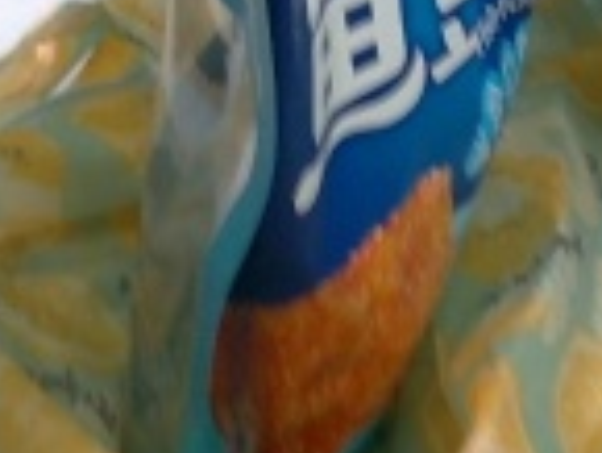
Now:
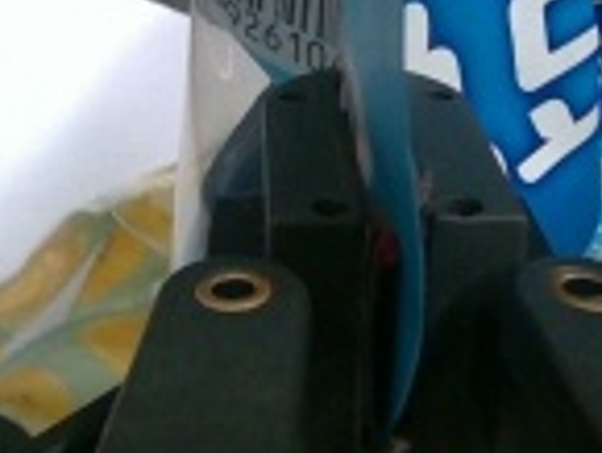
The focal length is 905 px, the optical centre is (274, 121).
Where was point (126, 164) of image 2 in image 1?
hidden
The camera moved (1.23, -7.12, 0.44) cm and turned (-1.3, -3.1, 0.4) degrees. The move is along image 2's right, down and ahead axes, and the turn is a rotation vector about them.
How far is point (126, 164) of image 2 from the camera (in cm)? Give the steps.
Match in image 1: hidden, so can't triangulate
Depth ≈ 37.5 cm
